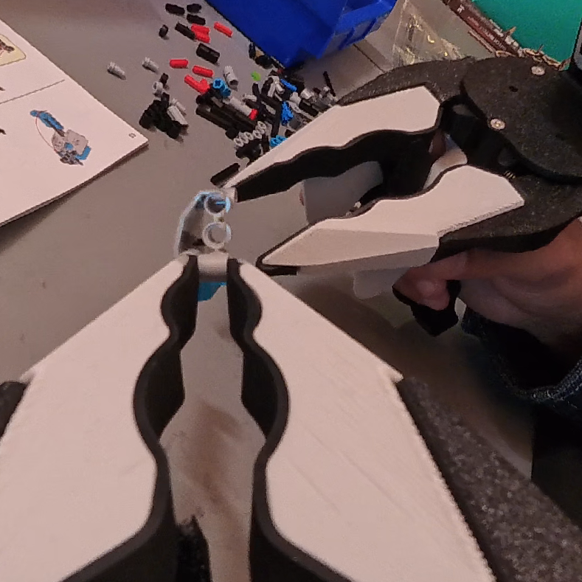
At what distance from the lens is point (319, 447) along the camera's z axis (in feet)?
0.272

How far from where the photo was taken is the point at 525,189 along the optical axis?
24.0 centimetres

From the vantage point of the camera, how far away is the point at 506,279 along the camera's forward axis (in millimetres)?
303

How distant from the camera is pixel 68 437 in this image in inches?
3.13

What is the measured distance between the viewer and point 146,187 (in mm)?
311

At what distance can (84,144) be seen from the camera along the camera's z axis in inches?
11.75
